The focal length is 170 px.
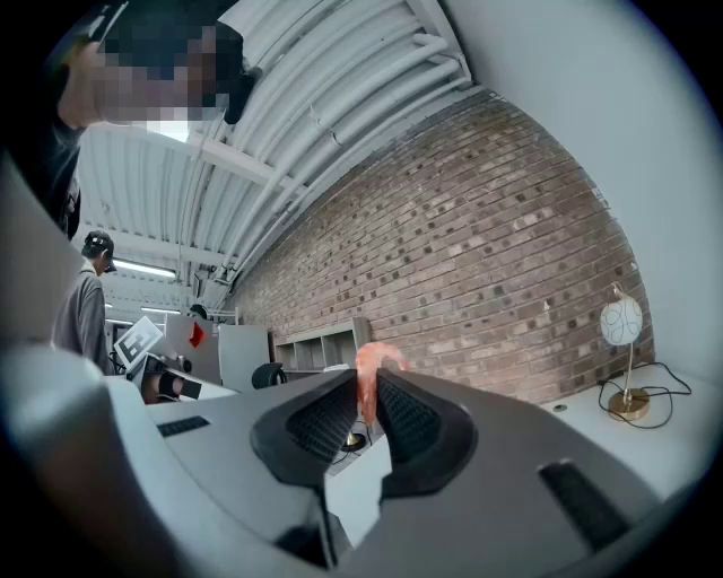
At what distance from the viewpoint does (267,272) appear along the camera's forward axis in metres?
2.03

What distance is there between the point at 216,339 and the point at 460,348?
1.87m

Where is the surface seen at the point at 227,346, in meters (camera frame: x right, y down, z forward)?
(-1.264, 0.551, 1.271)

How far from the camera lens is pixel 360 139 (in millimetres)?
1074

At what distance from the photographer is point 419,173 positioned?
0.91 metres

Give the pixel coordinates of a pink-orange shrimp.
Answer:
(369, 378)

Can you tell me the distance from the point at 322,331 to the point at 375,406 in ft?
3.12

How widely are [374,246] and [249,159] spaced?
143.8 centimetres

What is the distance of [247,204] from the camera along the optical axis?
1.76m

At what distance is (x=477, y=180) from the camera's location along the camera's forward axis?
0.70 meters

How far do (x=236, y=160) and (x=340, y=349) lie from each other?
179.2 centimetres

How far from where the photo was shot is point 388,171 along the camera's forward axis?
1.06 m

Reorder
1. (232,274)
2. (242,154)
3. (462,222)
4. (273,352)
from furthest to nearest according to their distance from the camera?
(232,274), (273,352), (242,154), (462,222)

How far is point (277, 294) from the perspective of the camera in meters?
1.75

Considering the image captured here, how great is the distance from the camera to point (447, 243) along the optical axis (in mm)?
769

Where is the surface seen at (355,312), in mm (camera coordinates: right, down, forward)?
(-61, 163, 1058)

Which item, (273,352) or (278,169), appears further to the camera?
(273,352)

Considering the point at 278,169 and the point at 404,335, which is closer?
the point at 404,335
